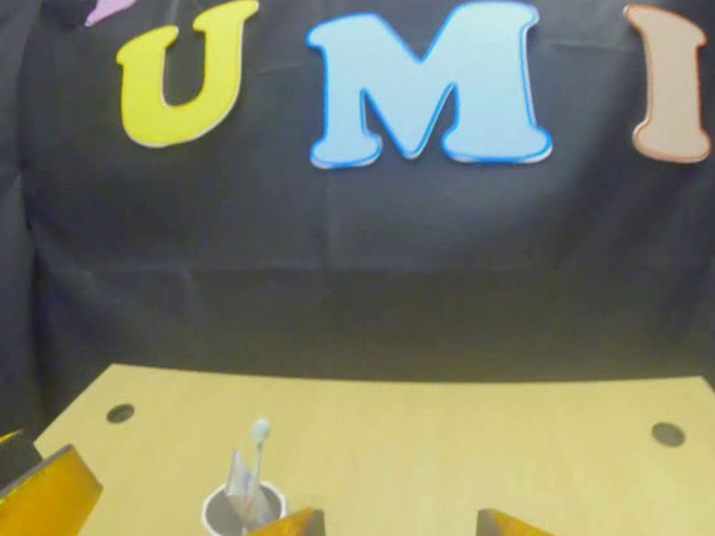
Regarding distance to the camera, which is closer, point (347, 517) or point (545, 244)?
point (347, 517)

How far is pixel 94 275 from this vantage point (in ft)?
2.62

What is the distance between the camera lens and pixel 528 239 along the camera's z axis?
0.54 m

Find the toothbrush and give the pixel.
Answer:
[259, 430]

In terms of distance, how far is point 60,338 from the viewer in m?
0.77

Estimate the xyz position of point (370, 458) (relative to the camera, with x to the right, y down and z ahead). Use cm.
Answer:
(1.1, 25.3, 43.2)

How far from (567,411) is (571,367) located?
0.457ft

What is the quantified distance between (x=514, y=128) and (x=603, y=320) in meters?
0.35

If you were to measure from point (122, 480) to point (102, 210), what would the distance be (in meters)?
0.60

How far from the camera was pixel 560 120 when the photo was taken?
18.78 inches

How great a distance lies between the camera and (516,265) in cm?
55.7

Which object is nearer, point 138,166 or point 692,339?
point 692,339

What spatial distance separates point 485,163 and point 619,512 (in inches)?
20.38

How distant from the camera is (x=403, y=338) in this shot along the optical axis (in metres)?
0.64

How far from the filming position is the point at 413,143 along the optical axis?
55.3 centimetres

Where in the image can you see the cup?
[220,516]

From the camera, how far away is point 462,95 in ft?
1.67

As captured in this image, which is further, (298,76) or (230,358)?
(230,358)

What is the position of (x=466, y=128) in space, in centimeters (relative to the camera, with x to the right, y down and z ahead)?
(14.2, -22.4, 52.2)
